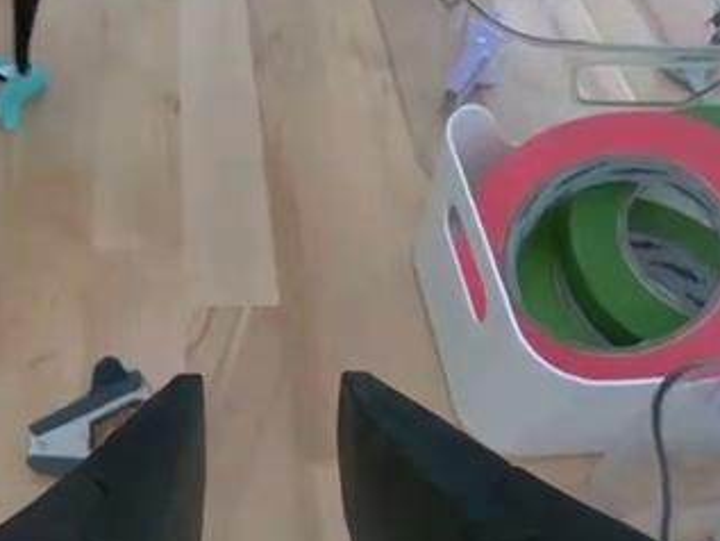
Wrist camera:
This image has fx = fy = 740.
1. Distance from pixel <562, 19> to pixel <298, 44>?
A. 7.4 inches
B. 5.3 inches
A
2. Need depth of pixel <500, 105> from the camera.
A. 15.2 inches
B. 28.1 inches
A
3. how far apart pixel <657, 337> and pixel <571, 392>
A. 2.6 inches
B. 4.0 inches
A
4. If you measured from the camera, how much farther would pixel <298, 44> be than pixel <605, 337>?
A. 1.2 inches
B. 2.5 inches
C. 5.4 inches
C
5. Depth reading at pixel <191, 326>?
A. 13.2 inches
B. 18.8 inches
A
